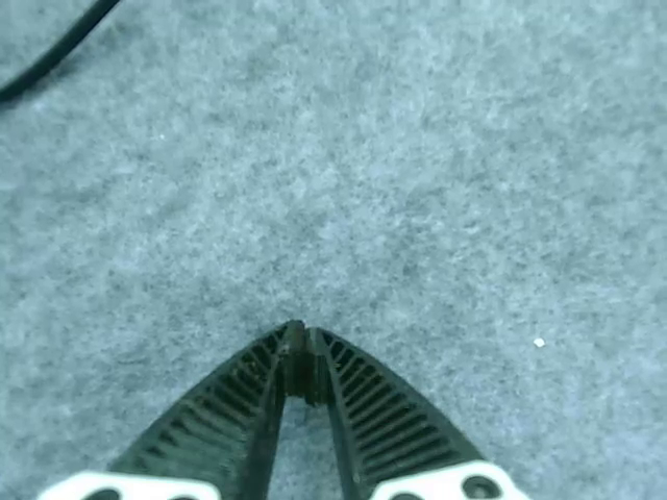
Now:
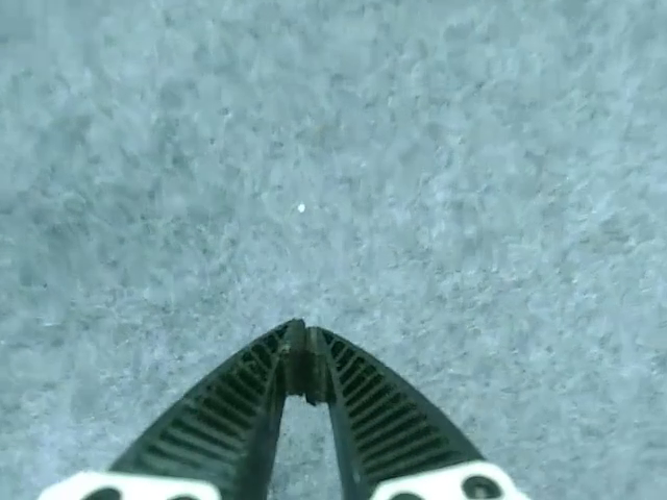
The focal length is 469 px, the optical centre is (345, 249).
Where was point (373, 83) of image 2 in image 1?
[628, 216]
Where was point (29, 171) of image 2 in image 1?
[252, 265]
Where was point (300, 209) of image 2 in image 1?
[533, 344]
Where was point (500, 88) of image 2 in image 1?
out of view
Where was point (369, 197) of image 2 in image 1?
[614, 340]
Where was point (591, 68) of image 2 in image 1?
out of view
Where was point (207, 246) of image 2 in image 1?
[421, 371]
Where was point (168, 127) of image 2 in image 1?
[404, 237]
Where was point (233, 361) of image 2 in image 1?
on the gripper
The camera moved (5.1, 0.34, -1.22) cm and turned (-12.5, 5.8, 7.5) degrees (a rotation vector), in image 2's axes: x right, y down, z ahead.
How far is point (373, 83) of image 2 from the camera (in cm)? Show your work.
Same point in image 1: (628, 216)
Lens distortion: small
With the camera's turn undone = (628, 216) rotated by (12.5, -5.8, -7.5) degrees = (565, 81)
Disparity in x = 565 − 373 = 192 px
Pixels from centre = 565 − 345 = 220 px
Depth = (focal length × move right − pixels from centre × move ahead) / disparity = (469 × 5.1 − 220 × (-1.22)) / 192 = (2391.9 − (-268.4)) / 192 = 2660.3 / 192 = 13.9 cm
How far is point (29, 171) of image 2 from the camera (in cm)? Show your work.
Same point in image 1: (252, 265)
Lens distortion: small
With the camera's turn undone = (252, 265) rotated by (12.5, -5.8, -7.5) degrees = (196, 177)
Disparity in x = 196 − 29 = 167 px
Pixels from centre = 196 − 345 = -149 px
Depth = (focal length × move right − pixels from centre × move ahead) / disparity = (469 × 5.1 − (-149) × (-1.22)) / 167 = (2391.9 − 181.78) / 167 = 2210.12 / 167 = 13.2 cm
